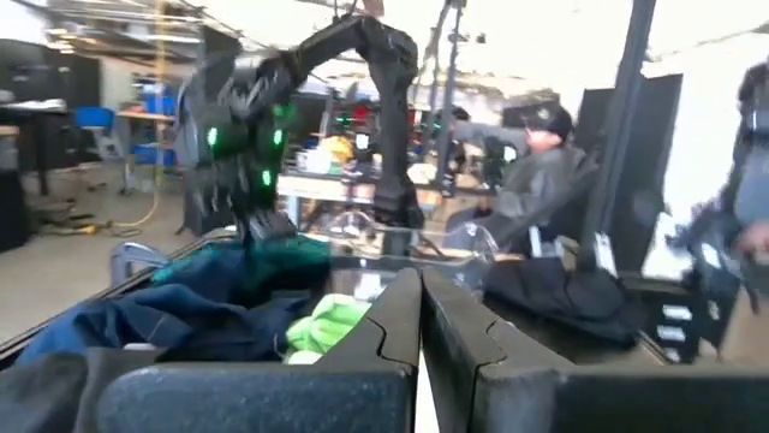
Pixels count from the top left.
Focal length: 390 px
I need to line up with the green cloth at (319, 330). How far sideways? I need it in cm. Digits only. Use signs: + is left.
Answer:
8.4
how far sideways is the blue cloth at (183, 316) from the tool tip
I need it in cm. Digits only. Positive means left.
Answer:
21.7
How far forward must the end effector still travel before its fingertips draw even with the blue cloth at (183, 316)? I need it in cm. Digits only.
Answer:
23.6
